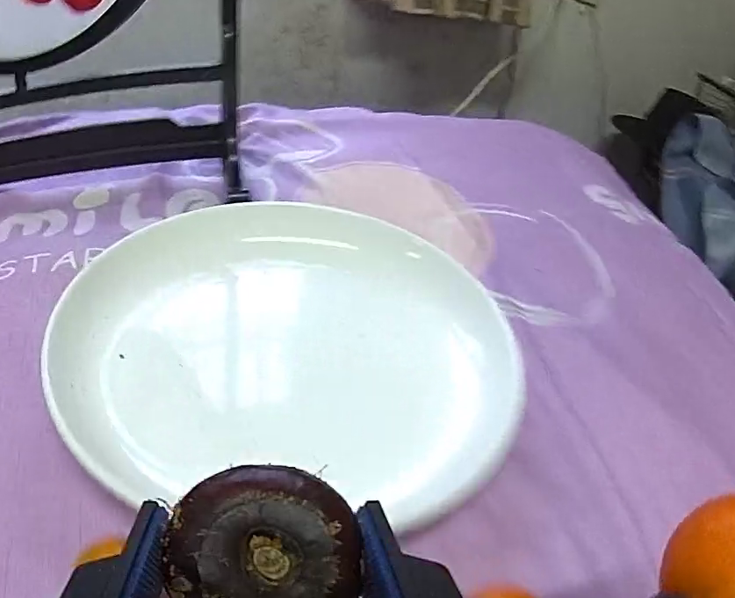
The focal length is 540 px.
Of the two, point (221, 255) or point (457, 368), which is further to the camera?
point (221, 255)

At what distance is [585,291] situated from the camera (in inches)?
15.89

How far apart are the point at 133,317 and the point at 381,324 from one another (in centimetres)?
15.2

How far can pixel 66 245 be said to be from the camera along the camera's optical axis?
347 mm

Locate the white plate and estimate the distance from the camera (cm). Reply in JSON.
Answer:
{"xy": [180, 351], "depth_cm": 29.3}

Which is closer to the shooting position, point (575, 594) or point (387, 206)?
point (575, 594)

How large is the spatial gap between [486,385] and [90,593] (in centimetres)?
24.4

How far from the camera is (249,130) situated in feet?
1.759

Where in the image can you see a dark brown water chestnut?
(265, 562)

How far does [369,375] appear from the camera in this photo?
0.991ft

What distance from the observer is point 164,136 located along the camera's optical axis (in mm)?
422

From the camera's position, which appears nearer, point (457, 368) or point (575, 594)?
point (575, 594)

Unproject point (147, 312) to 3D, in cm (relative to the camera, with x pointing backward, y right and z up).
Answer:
(-31.0, -13.4, -0.6)

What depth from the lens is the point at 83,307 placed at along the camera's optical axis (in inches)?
11.03

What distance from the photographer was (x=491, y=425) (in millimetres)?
260

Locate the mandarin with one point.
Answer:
(731, 566)

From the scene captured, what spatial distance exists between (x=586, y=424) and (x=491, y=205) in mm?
230

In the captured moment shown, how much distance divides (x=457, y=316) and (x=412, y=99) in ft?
3.024

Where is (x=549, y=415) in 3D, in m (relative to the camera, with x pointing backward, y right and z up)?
(-0.307, 0.111, -0.065)

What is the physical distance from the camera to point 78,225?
37.3 centimetres
